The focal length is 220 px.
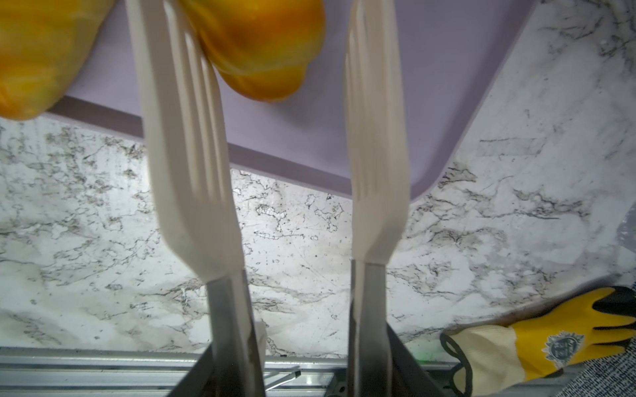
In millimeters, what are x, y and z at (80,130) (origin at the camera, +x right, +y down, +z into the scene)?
(-128, -32, 125)

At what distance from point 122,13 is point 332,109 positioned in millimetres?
113

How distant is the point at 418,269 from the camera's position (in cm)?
20.6

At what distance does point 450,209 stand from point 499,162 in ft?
0.157

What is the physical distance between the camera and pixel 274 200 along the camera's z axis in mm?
158

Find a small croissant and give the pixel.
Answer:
(262, 51)

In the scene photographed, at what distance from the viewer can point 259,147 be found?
5.51 inches

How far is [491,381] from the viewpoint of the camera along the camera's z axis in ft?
0.753

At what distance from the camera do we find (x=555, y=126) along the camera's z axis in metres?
0.167

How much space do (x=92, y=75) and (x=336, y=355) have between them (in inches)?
11.49

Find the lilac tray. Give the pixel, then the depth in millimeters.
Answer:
(447, 68), 136 millimeters

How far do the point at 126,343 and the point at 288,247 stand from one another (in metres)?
0.163

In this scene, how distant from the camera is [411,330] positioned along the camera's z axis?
9.51 inches

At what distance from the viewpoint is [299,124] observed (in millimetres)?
138

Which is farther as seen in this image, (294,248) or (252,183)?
(294,248)

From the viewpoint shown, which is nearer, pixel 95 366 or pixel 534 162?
pixel 534 162

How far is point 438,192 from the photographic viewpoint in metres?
0.176

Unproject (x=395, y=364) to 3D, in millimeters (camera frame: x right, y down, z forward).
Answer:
(27, 50, 68)

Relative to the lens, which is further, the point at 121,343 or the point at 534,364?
the point at 534,364
